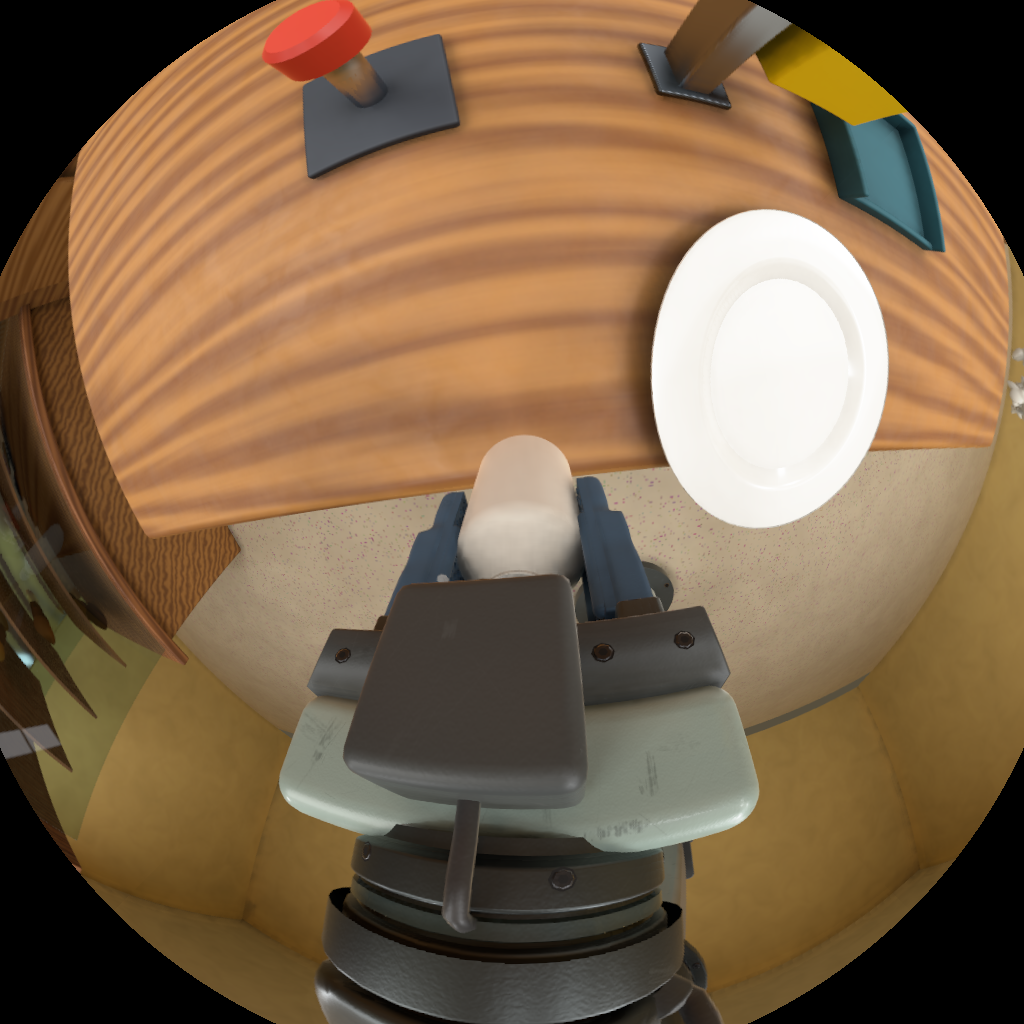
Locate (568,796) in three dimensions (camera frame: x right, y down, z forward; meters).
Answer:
(0.007, 0.034, 0.030)

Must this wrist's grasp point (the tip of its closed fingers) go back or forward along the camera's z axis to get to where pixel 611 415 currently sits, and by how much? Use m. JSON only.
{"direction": "forward", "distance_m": 0.065}

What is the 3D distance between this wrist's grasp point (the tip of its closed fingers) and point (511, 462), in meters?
0.03

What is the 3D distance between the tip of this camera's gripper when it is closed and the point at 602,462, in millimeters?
111

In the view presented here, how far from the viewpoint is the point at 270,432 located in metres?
0.24

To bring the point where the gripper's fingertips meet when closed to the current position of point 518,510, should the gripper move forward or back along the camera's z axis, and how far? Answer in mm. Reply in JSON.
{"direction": "back", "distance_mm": 46}

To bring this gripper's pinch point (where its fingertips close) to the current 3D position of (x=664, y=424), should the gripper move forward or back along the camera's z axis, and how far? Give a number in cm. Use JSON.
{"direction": "forward", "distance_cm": 4.6}

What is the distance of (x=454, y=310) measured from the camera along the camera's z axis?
18.9 centimetres

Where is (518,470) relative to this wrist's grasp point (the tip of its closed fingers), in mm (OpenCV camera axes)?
(-3, -16, -23)

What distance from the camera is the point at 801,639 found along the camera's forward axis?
5.889ft

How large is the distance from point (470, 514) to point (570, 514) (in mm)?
36

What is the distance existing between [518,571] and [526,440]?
3.17 inches

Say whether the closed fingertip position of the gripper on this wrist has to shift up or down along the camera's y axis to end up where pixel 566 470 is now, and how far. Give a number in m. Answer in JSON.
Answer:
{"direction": "up", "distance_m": 0.018}

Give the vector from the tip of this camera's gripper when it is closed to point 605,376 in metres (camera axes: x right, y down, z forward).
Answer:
(0.057, -0.089, 0.050)

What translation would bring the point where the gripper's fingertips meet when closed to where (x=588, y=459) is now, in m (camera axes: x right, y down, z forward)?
(0.051, -0.037, 0.084)

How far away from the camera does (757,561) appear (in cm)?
137.9

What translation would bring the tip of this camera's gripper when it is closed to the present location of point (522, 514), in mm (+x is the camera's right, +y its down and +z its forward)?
(-2, 2, -47)

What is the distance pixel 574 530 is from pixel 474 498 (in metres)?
0.04

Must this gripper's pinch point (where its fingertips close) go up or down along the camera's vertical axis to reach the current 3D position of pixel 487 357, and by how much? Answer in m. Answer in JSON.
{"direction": "up", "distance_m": 0.100}

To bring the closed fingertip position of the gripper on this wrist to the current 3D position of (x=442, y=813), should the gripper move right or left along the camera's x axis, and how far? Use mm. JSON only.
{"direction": "left", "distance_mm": 17}
